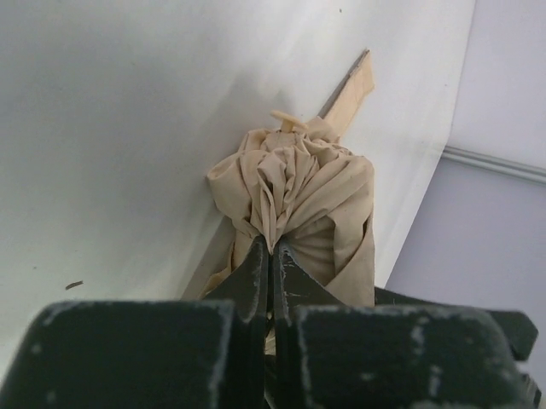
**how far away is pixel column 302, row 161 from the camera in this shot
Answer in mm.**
141 millimeters

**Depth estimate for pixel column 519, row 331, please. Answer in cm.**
15.0 centimeters

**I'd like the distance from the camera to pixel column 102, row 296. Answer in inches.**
4.5 inches

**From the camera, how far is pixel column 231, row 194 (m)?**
0.137 meters

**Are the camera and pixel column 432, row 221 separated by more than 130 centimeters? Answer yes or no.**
no

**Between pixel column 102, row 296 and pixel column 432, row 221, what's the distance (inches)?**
34.9 inches

